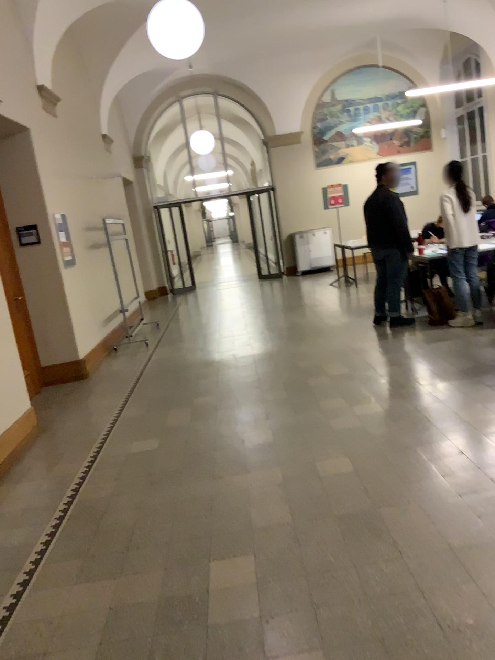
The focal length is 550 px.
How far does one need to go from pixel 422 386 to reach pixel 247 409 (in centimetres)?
135

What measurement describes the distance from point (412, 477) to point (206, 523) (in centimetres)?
109

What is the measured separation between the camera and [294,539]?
8.13ft

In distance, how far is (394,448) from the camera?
3.22 metres

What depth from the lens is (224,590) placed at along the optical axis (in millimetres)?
2195

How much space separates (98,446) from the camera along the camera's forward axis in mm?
3949

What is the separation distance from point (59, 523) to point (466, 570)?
2.02m

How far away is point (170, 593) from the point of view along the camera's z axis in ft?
7.32

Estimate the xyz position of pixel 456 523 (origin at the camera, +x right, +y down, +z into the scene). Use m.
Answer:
(0.92, 0.88, 2.40)

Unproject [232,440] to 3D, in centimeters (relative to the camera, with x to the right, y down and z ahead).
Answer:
(-10, 80, 370)

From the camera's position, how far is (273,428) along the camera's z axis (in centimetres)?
382

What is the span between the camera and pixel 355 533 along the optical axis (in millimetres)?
2441

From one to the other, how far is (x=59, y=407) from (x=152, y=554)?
2.73 metres

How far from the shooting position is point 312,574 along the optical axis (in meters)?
2.21

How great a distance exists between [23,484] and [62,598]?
1328 millimetres

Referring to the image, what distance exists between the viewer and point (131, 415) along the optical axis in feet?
14.8

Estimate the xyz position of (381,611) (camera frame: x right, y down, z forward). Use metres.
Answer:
(0.48, 1.03, 1.96)
